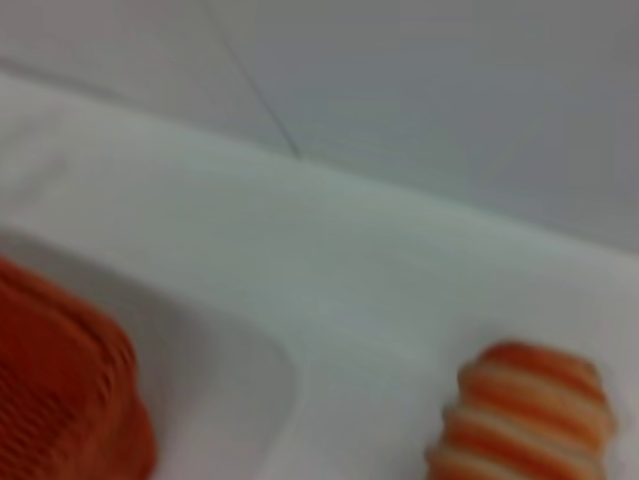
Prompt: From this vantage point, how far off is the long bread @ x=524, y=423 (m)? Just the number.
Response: 0.272

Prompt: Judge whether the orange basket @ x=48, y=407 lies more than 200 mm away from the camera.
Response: Yes

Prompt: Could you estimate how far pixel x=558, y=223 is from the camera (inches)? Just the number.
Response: 14.5

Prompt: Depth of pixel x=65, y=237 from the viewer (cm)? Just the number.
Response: 45.6

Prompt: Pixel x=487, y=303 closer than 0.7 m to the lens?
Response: Yes

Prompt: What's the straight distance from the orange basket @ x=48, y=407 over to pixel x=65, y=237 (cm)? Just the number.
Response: 12.0

